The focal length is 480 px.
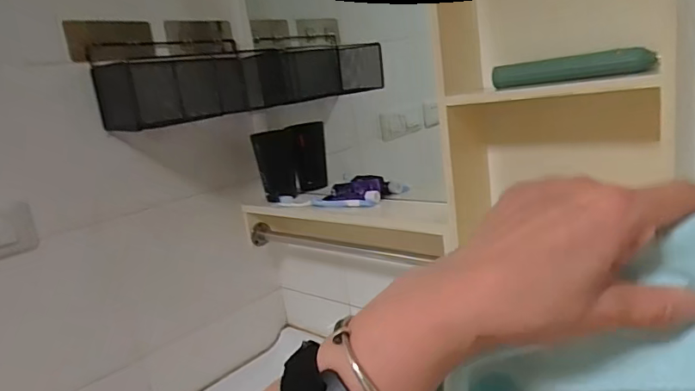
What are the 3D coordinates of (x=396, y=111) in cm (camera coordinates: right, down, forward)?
(13.7, -23.3, 134.7)

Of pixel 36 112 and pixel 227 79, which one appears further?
pixel 227 79

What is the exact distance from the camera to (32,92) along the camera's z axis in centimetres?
75.7

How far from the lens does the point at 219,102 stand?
3.119ft

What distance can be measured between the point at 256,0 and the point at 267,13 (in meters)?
0.041

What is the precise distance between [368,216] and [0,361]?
651mm

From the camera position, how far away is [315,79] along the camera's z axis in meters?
1.152

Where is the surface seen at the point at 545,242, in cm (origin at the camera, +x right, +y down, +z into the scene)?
(8.6, 2.0, 21.0)

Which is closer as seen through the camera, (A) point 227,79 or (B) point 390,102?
(A) point 227,79

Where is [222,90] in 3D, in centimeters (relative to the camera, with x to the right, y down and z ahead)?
(-24.7, -20.6, 95.6)

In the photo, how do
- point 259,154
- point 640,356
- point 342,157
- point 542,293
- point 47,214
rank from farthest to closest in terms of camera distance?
point 342,157 → point 259,154 → point 47,214 → point 640,356 → point 542,293

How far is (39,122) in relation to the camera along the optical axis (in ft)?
2.689

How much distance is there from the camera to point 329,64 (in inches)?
46.79

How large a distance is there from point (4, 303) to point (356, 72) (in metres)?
0.893

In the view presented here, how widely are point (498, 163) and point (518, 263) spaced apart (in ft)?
1.587

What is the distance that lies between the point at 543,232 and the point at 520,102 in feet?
1.536

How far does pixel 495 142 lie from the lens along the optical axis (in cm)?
66.4

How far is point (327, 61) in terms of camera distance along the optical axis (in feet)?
3.891

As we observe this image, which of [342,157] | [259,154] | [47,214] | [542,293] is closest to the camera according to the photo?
[542,293]

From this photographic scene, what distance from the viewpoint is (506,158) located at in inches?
26.25

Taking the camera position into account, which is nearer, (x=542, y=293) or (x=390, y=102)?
(x=542, y=293)

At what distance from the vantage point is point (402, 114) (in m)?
1.352

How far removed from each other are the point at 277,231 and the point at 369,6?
0.637 m
